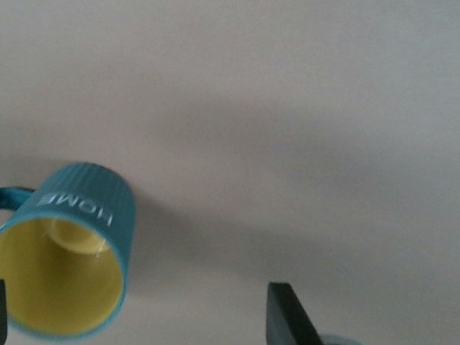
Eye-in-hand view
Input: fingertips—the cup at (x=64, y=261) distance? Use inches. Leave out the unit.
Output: 7.3
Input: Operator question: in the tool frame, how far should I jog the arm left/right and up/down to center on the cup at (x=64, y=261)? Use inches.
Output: left by 2.6, down by 2.2
